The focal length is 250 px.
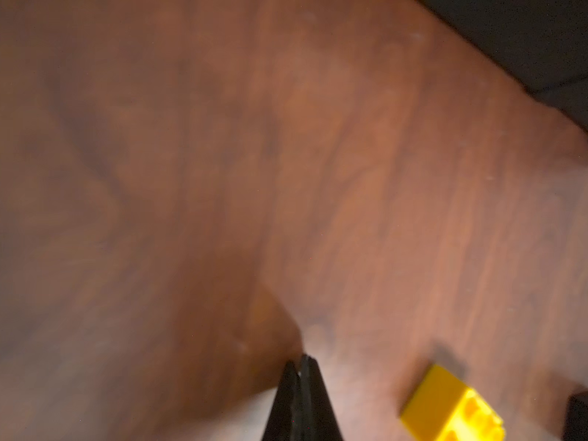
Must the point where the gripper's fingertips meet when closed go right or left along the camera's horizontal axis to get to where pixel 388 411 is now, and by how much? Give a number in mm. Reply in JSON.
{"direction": "right", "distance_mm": 42}

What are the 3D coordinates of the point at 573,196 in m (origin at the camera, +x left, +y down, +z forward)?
(-0.172, -0.014, 0.145)

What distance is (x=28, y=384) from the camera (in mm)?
74

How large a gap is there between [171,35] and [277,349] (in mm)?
106

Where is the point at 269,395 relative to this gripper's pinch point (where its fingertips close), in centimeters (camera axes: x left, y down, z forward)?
(1.3, 1.2, 0.1)

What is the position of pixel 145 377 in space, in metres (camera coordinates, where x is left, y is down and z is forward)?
(0.049, 0.049, 0.083)

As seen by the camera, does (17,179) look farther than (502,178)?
No

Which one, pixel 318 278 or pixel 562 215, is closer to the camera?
pixel 318 278

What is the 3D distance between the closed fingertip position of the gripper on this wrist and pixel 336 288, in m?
0.029

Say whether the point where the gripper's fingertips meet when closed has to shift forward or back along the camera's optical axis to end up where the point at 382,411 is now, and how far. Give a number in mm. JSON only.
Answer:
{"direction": "forward", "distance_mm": 19}

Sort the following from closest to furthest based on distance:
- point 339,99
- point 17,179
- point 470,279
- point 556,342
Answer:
point 17,179
point 339,99
point 470,279
point 556,342

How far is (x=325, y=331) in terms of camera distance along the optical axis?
0.101 metres

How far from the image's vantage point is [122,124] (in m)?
0.076

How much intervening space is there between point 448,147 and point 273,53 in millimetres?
87

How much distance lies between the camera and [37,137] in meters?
0.070

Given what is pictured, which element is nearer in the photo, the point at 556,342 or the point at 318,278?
the point at 318,278

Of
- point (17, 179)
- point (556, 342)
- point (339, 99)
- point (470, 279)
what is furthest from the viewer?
point (556, 342)

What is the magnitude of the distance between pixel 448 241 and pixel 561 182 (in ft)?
0.300

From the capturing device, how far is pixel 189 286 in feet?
0.277

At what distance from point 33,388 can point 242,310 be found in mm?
62

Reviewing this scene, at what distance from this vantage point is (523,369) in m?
0.145

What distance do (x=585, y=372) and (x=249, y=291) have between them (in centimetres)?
24.8

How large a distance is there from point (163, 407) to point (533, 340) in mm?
202

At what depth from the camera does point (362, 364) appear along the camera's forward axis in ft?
0.355

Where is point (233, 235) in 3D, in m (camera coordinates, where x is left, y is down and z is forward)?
(0.021, 0.005, 0.087)

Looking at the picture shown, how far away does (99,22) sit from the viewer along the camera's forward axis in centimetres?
7.2

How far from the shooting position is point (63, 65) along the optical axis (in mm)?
71
